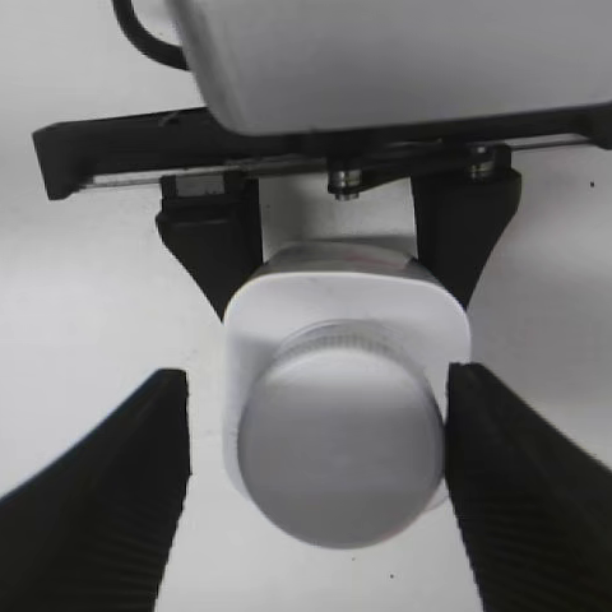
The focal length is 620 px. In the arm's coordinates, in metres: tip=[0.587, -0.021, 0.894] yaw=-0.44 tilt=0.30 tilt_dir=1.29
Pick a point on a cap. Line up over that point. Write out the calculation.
Cap: pixel (339, 435)
Where the gripper would land: (318, 413)
Error right in the picture ≈ 0.004 m
Error up in the picture ≈ 0.000 m
Picture right, in the arm's axes = (cos(yaw), sin(yaw)) = (cos(-0.44), sin(-0.44)) = (0.905, -0.426)
Picture up, in the arm's axes = (-sin(yaw), cos(yaw)) = (0.426, 0.905)
Move = error right · picture right + error up · picture up = 0.004 · (0.905, -0.426) + 0.000 · (0.426, 0.905) = (0.004, -0.002) m
New position = tip + move = (0.587, -0.021) + (0.004, -0.002) = (0.591, -0.023) m
Length of the move = √(0.004² + (-0.002)²) = 0.004 m
Lined up already (within 0.02 m)? 0.004 < 0.02, so yes
